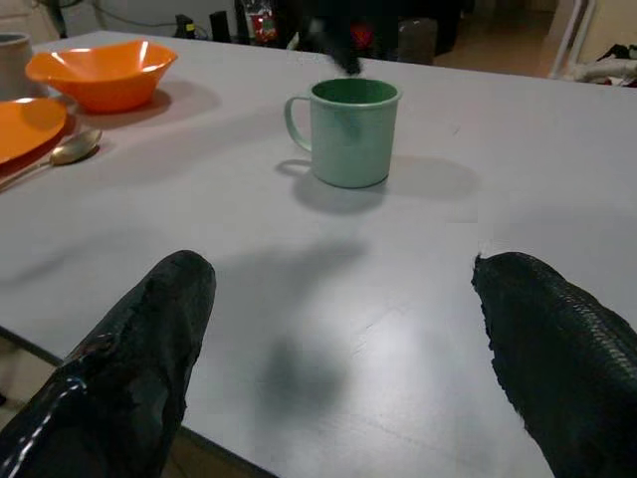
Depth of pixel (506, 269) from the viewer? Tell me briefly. It's about 8.8 cm away.
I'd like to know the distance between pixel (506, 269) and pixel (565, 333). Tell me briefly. Roughly 2.2 cm.
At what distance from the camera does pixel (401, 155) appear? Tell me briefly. The depth is 40.8 cm.
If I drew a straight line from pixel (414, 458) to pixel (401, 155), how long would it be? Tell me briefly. 29.1 cm
